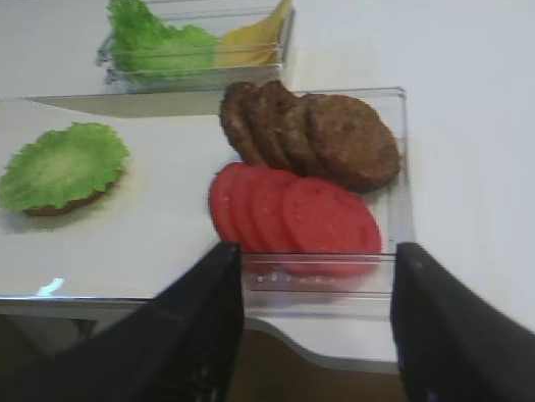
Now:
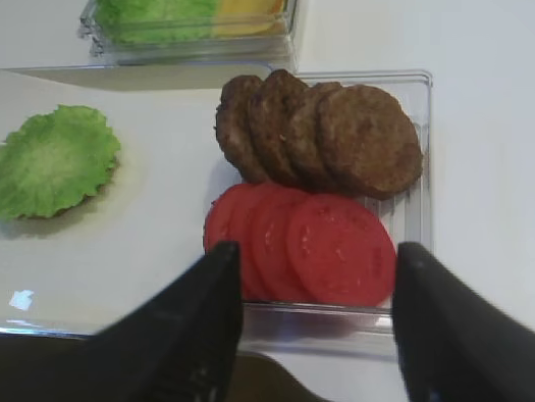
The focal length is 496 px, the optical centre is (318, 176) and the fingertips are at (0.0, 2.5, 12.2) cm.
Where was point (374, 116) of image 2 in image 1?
[357, 120]
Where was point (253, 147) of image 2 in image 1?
[251, 135]
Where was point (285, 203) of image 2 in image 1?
[280, 181]
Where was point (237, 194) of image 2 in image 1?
[237, 170]
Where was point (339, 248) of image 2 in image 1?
[329, 222]
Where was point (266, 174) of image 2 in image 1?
[262, 160]
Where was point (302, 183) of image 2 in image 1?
[294, 169]
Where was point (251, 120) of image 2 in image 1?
[250, 113]
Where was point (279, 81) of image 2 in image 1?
[275, 88]
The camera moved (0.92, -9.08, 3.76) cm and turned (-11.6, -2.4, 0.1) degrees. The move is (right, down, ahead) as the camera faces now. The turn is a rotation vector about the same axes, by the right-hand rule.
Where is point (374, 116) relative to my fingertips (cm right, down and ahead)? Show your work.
Match in image 1: (357, 120)
Lens distortion: small
Corrected for the turn = (357, 120) rotated by (11.6, 2.4, -0.1) degrees = (380, 14)
Shift in y = 14 − 116 = -102 px
Pixels from centre = 14 − 176 = -162 px
Depth = (focal length × move down − pixels from centre × move ahead) ÷ shift = (496 × (-9.08) − (-162) × 3.76) ÷ (-102) = (-4503.68 − (-609.12)) ÷ (-102) = -3894.56 ÷ (-102) = 38.2 cm
Right of the camera = (x − centre x) × depth ÷ focal length = (374 − 318) × 38.2 ÷ 496 = 4.3 cm
Down from the camera = (y − centre y) × depth ÷ focal length = (116 − 176) × 38.2 ÷ 496 = -4.6 cm
Offset = (right, down, depth) − fingertips = (4.3, -4.6, 38.2) − (0.0, 2.5, 12.2) = (4.3, -7.1, 26.0) cm
Between the fingers? no
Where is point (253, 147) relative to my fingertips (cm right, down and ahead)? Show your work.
Match in image 1: (251, 135)
Lens distortion: small
Corrected for the turn = (251, 135) rotated by (11.6, 2.4, -0.1) degrees = (270, 31)
Shift in y = 31 − 147 = -116 px
Pixels from centre = 31 − 176 = -145 px
Depth = (focal length × move down − pixels from centre × move ahead) ÷ shift = (496 × (-9.08) − (-145) × 3.76) ÷ (-116) = (-4503.68 − (-545.2)) ÷ (-116) = -3958.48 ÷ (-116) = 34.1 cm
Right of the camera = (x − centre x) × depth ÷ focal length = (253 − 318) × 34.1 ÷ 496 = -4.5 cm
Down from the camera = (y − centre y) × depth ÷ focal length = (147 − 176) × 34.1 ÷ 496 = -2.0 cm
Offset = (right, down, depth) − fingertips = (-4.5, -2.0, 34.1) − (0.0, 2.5, 12.2) = (-4.5, -4.5, 21.9) cm
Between the fingers? no
